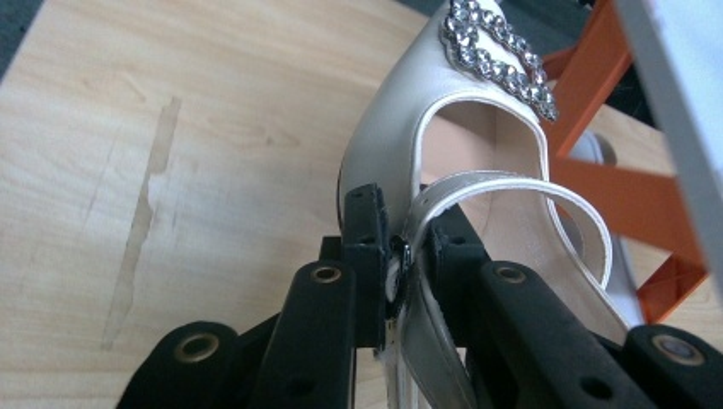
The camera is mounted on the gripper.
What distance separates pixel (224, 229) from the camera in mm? 219 mm.
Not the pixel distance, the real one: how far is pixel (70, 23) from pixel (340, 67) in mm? 181 mm.
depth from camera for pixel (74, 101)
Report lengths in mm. 206 mm.
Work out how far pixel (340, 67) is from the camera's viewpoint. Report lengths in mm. 308 mm.
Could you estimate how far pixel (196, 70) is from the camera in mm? 247 mm.
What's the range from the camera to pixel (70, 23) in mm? 221 mm.
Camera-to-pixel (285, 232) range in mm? 236 mm.
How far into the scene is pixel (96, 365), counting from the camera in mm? 171 mm.
